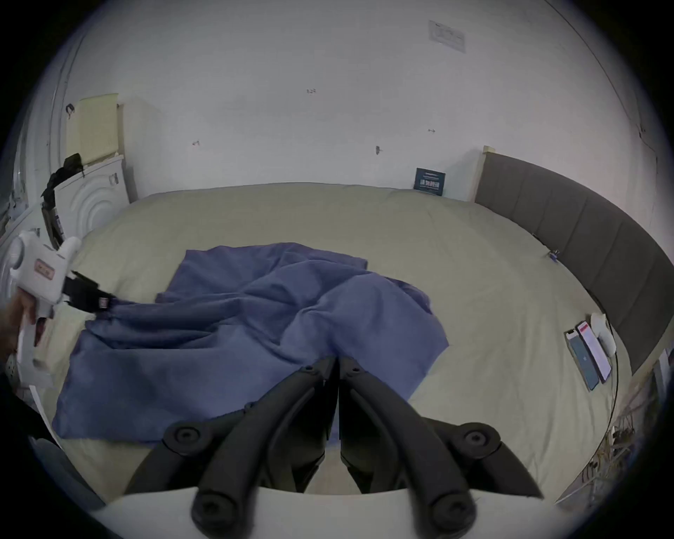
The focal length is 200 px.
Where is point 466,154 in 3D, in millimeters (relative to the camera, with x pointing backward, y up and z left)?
(-819, 628, -700)

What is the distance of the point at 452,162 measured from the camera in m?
0.854

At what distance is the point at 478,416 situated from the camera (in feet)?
0.449

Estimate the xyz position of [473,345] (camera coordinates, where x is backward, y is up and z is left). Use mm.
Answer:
(-208, -98, -177)

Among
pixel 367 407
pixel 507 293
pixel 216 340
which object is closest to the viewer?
pixel 367 407

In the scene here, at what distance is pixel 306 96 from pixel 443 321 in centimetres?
101.7

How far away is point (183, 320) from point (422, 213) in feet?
2.133

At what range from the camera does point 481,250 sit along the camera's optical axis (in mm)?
405

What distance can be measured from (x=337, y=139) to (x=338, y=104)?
0.595 ft

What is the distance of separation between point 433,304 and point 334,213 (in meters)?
0.359

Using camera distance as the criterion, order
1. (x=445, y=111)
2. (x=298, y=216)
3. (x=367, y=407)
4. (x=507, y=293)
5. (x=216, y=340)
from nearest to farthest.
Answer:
(x=367, y=407) → (x=216, y=340) → (x=507, y=293) → (x=298, y=216) → (x=445, y=111)

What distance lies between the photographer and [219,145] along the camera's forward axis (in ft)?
2.571

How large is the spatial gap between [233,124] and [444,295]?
111.7 cm

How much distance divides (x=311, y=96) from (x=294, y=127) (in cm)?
17.4

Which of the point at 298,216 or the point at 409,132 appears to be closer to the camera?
the point at 298,216

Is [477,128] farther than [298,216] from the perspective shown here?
Yes

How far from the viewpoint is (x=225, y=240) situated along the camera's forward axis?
1.217 feet

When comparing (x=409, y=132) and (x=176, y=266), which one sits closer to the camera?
(x=176, y=266)

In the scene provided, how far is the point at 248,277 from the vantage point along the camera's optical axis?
27.8 cm

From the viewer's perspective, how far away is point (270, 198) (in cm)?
63.7

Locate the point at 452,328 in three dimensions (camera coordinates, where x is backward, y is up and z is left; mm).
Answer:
(-231, -78, -154)

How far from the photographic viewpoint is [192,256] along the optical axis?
1.015 feet

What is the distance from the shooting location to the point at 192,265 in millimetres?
286
